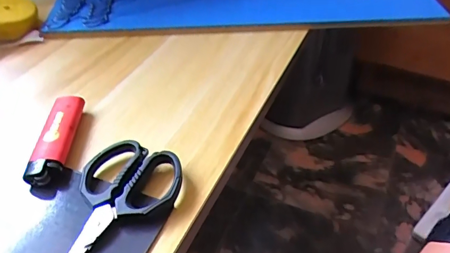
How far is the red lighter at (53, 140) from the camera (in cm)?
27.4
